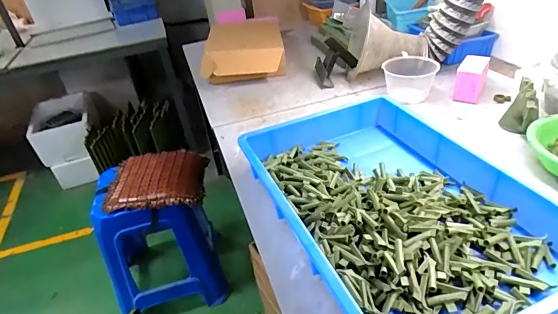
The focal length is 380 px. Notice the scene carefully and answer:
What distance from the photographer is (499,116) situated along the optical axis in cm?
91.0

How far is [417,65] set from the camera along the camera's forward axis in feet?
3.573

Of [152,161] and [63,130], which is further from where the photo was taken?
[63,130]

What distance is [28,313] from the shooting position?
1.476 meters

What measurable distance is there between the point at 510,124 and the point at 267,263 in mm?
642

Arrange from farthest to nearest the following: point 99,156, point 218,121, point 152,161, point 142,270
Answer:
1. point 99,156
2. point 142,270
3. point 152,161
4. point 218,121

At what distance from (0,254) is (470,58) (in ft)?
6.491

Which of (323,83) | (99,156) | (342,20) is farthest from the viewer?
(99,156)

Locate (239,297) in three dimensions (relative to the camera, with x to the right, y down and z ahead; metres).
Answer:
(-0.146, 0.521, 1.402)

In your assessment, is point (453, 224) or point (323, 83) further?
point (323, 83)

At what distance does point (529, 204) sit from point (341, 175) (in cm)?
31.1

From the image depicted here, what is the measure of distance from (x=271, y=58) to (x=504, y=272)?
0.848m

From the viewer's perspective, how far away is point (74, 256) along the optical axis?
1620 millimetres

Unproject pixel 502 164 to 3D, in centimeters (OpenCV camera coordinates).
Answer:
(45.4, 1.6, 76.4)

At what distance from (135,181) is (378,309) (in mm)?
918

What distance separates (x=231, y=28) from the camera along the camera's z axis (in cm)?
131.8

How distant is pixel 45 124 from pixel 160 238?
2.621 feet

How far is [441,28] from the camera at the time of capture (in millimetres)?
1045

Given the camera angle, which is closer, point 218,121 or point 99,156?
point 218,121

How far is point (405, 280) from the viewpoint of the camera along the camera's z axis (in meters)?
0.516

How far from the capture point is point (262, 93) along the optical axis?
1.115m

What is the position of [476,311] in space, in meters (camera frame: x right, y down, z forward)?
(0.257, 0.200, 0.491)

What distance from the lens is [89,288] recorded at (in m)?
1.573
